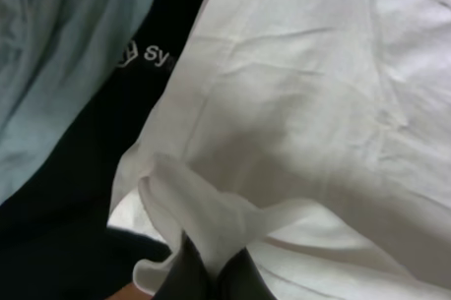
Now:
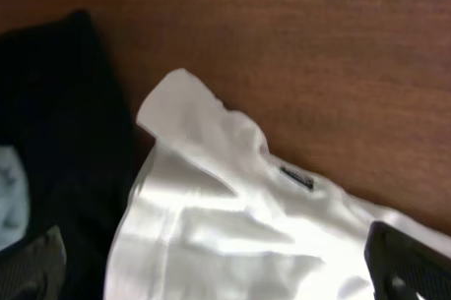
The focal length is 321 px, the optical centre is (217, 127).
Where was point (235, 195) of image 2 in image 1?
out of view
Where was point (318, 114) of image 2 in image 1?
out of view
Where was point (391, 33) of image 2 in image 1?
out of view
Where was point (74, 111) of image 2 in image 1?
out of view
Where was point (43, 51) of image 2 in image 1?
out of view
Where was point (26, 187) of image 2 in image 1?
out of view
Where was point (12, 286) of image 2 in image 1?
on the gripper
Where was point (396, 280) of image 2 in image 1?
on the gripper
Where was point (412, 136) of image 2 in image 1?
out of view
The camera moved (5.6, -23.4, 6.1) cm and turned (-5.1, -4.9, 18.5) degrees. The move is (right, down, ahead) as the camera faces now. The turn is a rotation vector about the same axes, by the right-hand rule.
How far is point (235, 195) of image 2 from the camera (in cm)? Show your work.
In image 1: out of view, so can't triangulate
Depth: about 15.0 cm
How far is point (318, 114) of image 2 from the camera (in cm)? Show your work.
In image 1: out of view, so can't triangulate
Depth: about 16.4 cm
